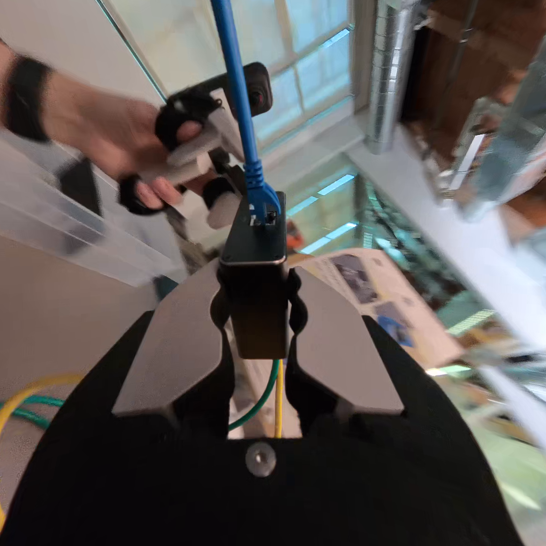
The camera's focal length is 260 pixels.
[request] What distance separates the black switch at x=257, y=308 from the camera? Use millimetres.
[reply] ~119 mm
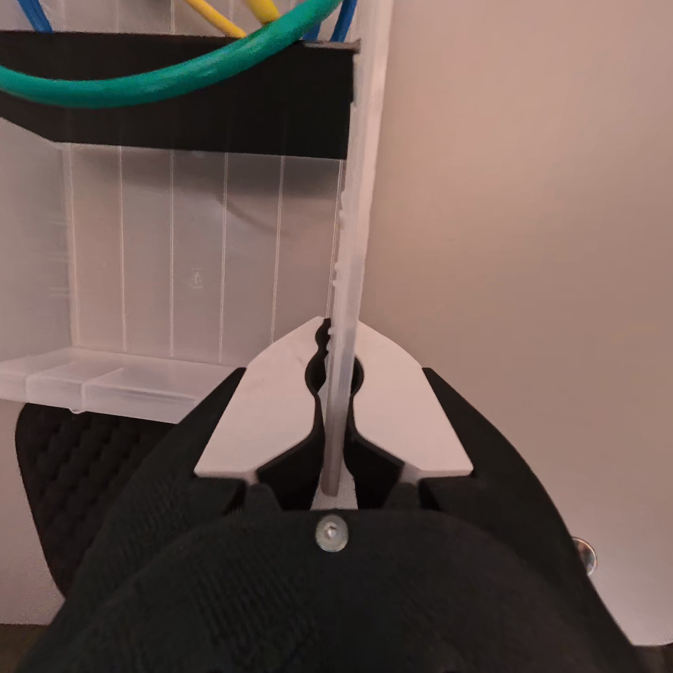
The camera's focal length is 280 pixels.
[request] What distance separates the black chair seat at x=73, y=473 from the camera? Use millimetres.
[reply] ~191 mm
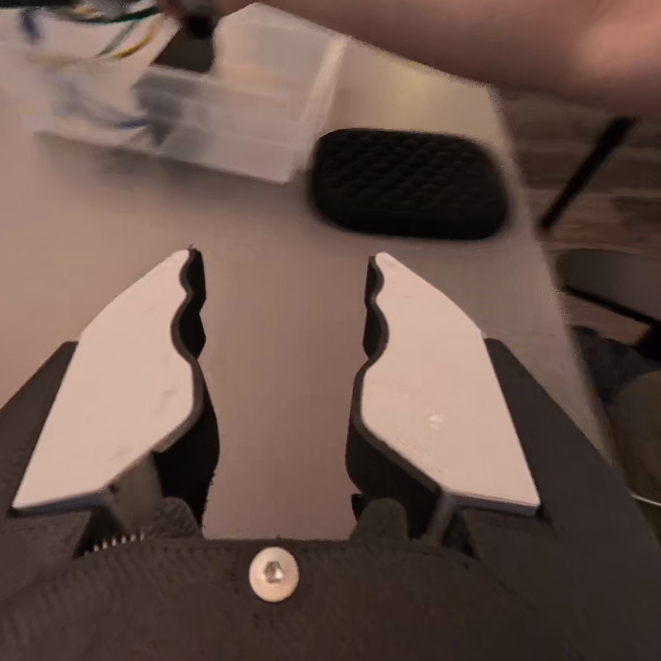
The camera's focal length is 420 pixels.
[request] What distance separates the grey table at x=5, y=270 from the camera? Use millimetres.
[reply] ~304 mm
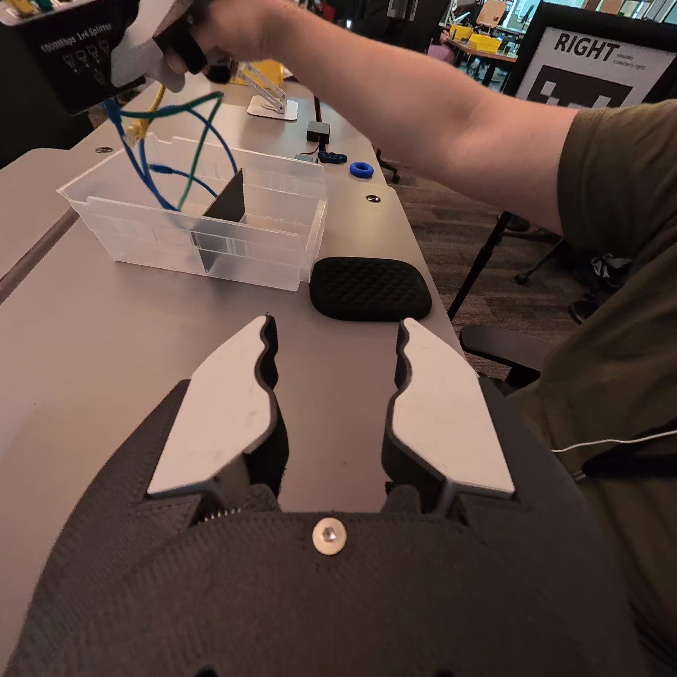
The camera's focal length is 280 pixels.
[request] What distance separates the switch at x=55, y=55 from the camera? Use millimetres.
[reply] ~230 mm
